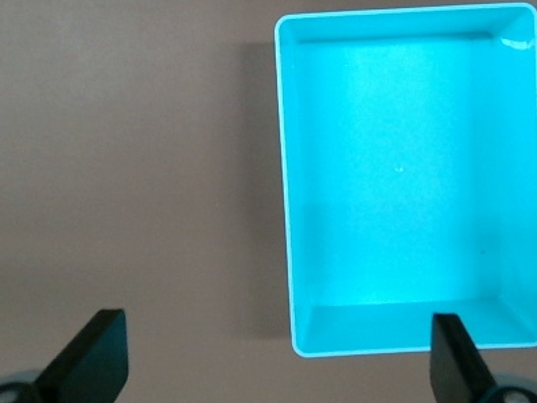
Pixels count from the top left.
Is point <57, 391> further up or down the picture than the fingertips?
Point <57, 391> is further down in the picture.
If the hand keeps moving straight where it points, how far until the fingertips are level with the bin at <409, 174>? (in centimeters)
I'd say 40.9 cm.
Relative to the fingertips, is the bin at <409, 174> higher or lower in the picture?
In the picture, the bin at <409, 174> appears higher than the fingertips.
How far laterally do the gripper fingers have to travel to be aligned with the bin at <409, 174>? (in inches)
For the bin at <409, 174>: 4.5 in to the right.
